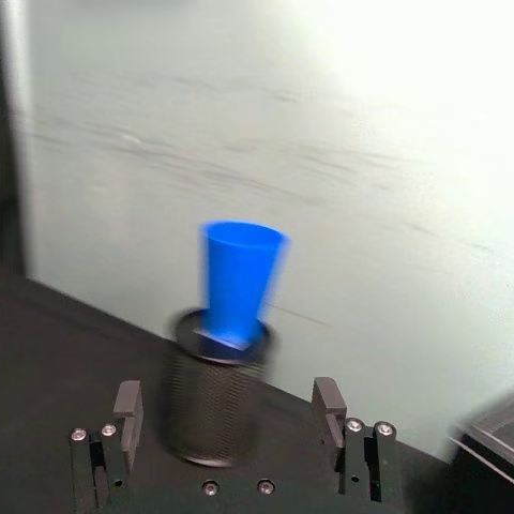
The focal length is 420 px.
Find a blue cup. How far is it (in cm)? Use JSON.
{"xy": [243, 251], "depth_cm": 29.2}
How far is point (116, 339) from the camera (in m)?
0.480
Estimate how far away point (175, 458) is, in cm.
33.3
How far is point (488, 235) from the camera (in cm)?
51.1
